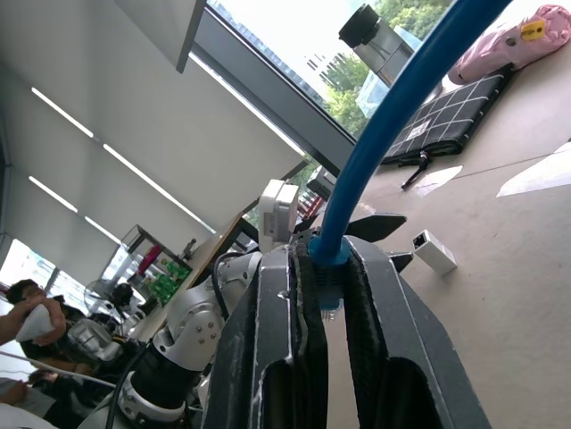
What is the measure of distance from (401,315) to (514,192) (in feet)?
0.98

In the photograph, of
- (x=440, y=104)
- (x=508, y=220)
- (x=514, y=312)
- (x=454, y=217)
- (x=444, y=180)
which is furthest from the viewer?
(x=440, y=104)

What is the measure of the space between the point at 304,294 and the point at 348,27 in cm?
67.7

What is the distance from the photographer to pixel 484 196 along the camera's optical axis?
0.33 meters

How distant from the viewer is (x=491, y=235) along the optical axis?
0.947 feet

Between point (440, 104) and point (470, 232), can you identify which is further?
point (440, 104)

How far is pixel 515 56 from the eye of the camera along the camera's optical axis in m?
0.45

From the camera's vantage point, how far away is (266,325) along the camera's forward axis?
6.3 centimetres

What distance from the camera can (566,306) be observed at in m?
0.20

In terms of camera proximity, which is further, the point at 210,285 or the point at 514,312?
the point at 210,285

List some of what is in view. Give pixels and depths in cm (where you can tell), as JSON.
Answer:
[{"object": "coupler", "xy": [434, 252], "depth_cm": 30.6}, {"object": "blue cable", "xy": [393, 124]}]

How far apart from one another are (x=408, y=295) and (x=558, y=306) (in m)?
0.19

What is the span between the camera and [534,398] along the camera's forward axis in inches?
7.11

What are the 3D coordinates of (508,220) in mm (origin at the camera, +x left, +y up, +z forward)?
(-186, -5, 283)

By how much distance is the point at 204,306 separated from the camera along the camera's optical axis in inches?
13.06

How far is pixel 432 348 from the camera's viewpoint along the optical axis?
61 mm

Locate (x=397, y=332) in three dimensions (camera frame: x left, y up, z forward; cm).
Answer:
(-2.1, -2.1, 6.2)

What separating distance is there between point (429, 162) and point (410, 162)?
53 millimetres
